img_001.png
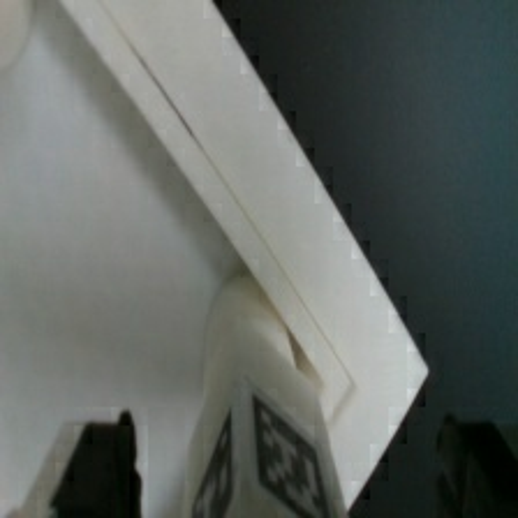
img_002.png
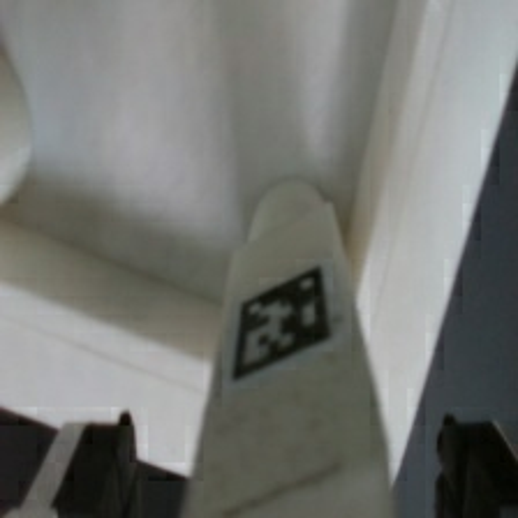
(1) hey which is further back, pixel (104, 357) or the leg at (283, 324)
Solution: pixel (104, 357)
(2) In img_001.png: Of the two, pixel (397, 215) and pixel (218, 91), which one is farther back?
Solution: pixel (397, 215)
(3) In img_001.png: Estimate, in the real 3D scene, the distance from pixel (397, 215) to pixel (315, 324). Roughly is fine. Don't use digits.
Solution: five centimetres
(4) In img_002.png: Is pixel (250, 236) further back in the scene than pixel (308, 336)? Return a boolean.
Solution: true
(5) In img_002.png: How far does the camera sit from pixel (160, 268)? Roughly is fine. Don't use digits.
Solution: fifteen centimetres
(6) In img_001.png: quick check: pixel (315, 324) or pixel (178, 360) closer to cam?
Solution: pixel (315, 324)
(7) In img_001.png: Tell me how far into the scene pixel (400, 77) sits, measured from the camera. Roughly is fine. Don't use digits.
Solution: fourteen centimetres
